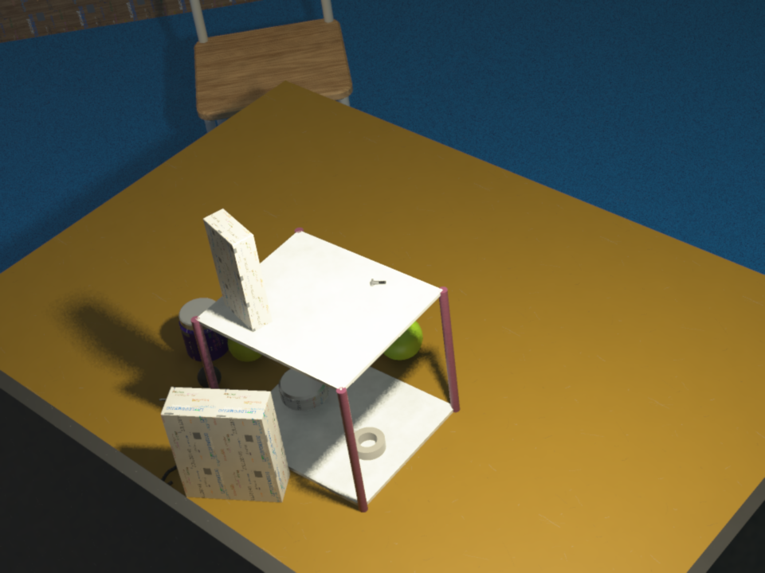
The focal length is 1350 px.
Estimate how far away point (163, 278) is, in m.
2.665
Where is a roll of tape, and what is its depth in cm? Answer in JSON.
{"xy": [374, 449], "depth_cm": 222.9}
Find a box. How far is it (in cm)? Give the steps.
Position in the image: (226, 443)
Edges: (169, 442), (283, 447)
Apparent size = √((283 - 169)² + (447 - 442)²) = 114 px
Real size ≈ 18.0 cm
Depth = focal length · real size / apparent size = 1350 · 18.0 / 114 = 213.2 cm
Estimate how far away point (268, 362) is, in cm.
245.0
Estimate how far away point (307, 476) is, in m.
2.226
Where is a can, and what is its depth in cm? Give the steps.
Position in the image: (301, 391)
Edges: (279, 382), (321, 403)
Apparent size = √((321 - 279)² + (403 - 382)²) = 47 px
Real size ≈ 8.2 cm
Depth = focal length · real size / apparent size = 1350 · 8.2 / 47 = 235.5 cm
